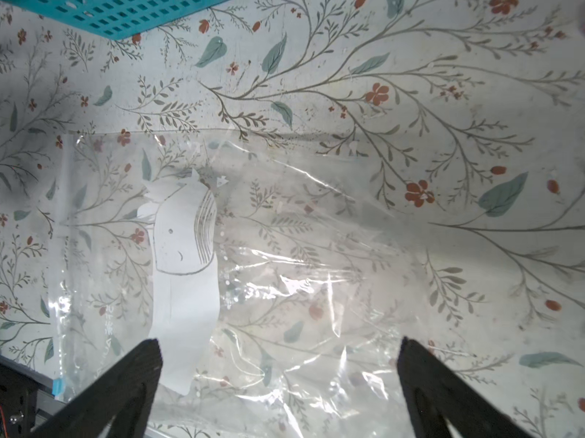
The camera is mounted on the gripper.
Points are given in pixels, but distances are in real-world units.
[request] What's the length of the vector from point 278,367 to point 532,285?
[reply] roughly 19 cm
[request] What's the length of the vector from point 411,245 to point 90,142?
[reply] roughly 33 cm
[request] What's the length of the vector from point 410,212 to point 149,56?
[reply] roughly 27 cm
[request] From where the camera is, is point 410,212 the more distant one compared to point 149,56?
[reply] no
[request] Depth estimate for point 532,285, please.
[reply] roughly 17 cm
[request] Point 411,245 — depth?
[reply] roughly 19 cm
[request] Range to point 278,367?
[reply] roughly 21 cm
